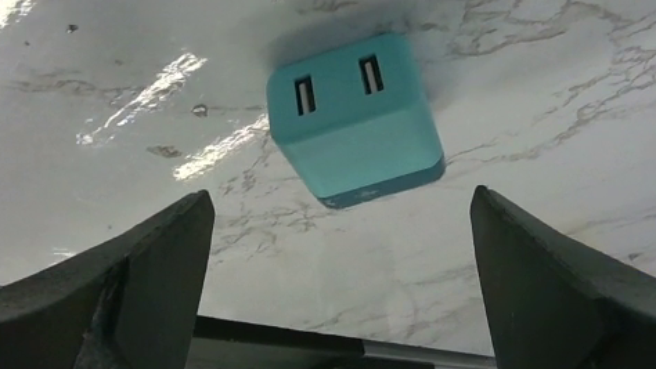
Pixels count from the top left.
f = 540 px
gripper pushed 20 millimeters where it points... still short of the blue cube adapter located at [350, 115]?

No

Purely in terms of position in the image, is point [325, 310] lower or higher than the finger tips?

Lower

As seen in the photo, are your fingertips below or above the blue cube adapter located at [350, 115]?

Below

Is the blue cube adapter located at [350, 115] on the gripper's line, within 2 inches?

Yes

